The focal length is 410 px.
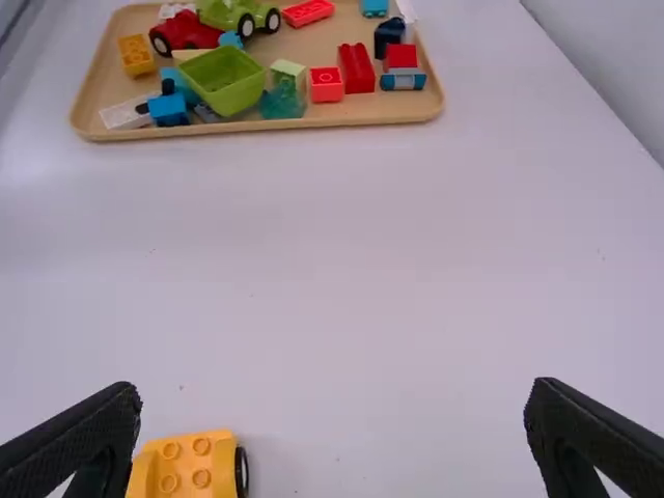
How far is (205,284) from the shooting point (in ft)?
1.004

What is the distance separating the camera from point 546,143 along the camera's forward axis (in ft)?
1.322

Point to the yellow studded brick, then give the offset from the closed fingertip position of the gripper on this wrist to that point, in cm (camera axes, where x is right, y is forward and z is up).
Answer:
(137, 55), offset (-21.4, 34.4, 25.1)

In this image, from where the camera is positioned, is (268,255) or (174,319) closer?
(174,319)

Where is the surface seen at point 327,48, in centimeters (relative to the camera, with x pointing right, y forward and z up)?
(-0.7, 49.2, 25.0)

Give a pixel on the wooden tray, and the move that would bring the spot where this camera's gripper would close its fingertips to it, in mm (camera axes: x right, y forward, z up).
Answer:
(312, 121), offset (-21, 307, 165)

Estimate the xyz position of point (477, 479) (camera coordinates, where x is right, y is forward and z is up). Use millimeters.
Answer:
(84, 234, -131)

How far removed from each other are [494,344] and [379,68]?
337 millimetres

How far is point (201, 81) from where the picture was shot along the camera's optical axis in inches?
15.85

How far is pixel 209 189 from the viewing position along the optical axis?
0.361 metres

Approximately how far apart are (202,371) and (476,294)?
0.202m

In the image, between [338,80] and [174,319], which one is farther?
[338,80]

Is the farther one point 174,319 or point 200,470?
point 174,319

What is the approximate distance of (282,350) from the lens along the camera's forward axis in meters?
0.278

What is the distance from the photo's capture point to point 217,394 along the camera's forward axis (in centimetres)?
26.0

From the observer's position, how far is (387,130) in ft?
1.348

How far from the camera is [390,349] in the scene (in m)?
0.278

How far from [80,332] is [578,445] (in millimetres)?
306

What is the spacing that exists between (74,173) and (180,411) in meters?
0.253
